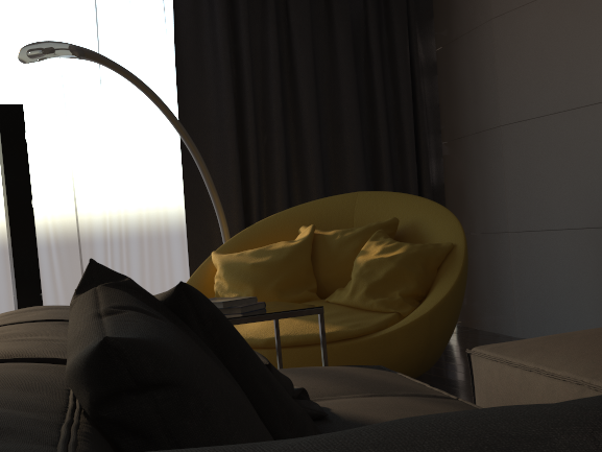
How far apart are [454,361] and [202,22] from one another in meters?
2.74

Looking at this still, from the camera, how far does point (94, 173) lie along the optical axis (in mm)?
6102

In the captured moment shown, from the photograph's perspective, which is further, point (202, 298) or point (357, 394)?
point (357, 394)

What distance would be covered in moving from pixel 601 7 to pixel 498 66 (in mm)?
1041

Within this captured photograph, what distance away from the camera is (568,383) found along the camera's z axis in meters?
2.35

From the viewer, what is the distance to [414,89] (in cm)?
681

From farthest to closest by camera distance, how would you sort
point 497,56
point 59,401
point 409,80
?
point 409,80
point 497,56
point 59,401

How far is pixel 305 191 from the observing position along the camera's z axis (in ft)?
21.1

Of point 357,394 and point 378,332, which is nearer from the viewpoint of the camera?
point 357,394

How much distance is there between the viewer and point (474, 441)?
1.68 ft

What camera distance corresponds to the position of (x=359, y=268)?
432 centimetres

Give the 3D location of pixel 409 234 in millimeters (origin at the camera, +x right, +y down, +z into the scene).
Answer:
(556, 42, 4682)

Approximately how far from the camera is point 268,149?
6.32 metres

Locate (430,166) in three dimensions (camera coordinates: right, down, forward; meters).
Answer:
(0.97, -0.45, 6.83)

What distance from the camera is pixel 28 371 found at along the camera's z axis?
3.94ft

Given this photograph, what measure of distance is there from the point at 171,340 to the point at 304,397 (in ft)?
3.11

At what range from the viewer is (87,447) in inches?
32.6

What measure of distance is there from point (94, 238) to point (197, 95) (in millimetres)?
1126

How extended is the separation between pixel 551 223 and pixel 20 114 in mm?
3470

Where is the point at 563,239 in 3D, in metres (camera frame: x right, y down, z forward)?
(1.57, 0.08, 5.36)

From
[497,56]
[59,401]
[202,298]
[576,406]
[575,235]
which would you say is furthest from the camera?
[497,56]

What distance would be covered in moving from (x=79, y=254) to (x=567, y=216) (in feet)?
9.99

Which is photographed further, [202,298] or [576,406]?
[202,298]
